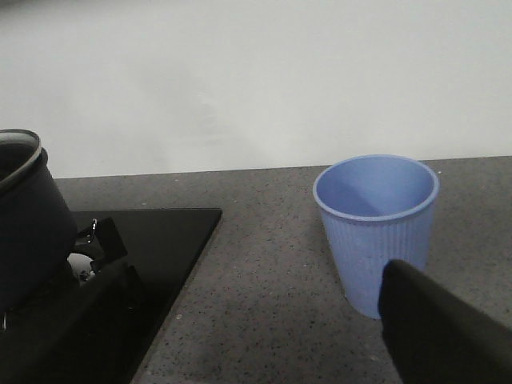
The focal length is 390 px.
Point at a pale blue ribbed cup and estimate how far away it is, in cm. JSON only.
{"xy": [376, 199], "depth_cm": 31.3}
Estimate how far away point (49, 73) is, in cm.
55.7
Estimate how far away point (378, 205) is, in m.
0.314
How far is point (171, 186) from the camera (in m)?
0.558
